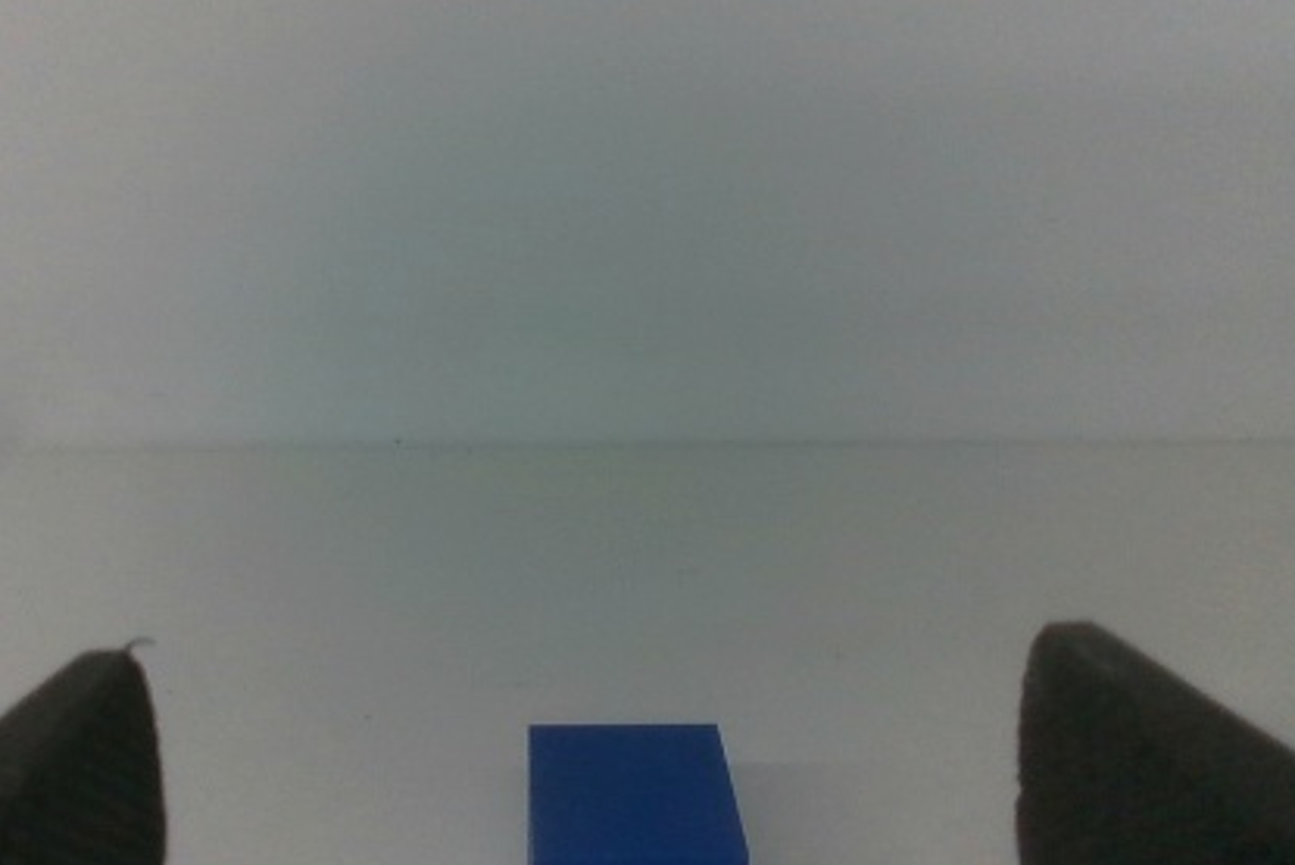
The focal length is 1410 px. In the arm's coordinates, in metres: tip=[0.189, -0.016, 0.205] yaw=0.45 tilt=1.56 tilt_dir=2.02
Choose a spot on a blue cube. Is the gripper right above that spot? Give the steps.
Blue cube: pixel (638, 832)
Where the gripper would land: below the image
Gap right in the image ~ 0.023 m
Gap up in the image ~ 0.168 m
Image right, in the arm's axes = (cos(yaw), sin(yaw)) = (cos(0.45), sin(0.45)) = (0.900, 0.435)
Image up, in the arm's axes = (-sin(yaw), cos(yaw)) = (-0.435, 0.900)
Move = gap right * image right + gap up * image up = 0.023 * (0.900, 0.435) + 0.168 * (-0.435, 0.900) = (-0.052, 0.161) m
Goal = tip + move = (0.189, -0.016) + (-0.052, 0.161) = (0.137, 0.145) m
Length of the move = sqrt((-0.052)**2 + 0.161**2) = 0.169 m
Lined up (within 0.02 m)? 0.169 >= 0.02, so no
